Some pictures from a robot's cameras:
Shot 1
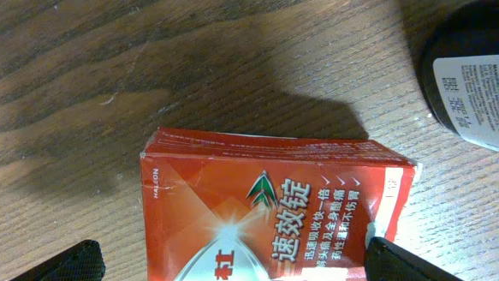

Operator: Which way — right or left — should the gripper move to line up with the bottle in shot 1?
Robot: right
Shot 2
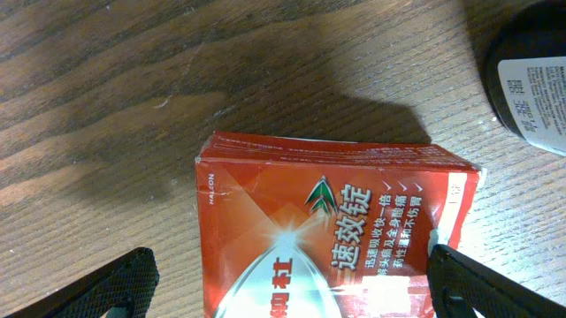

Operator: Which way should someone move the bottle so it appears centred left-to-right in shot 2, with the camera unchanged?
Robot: left
